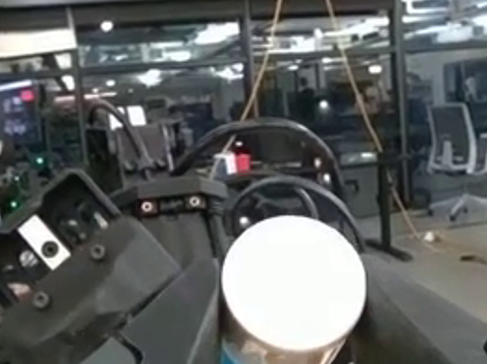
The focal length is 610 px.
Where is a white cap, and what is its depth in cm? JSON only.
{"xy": [292, 273], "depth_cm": 9.5}
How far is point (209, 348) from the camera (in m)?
0.080
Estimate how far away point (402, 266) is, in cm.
440.5
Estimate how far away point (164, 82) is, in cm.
486.0
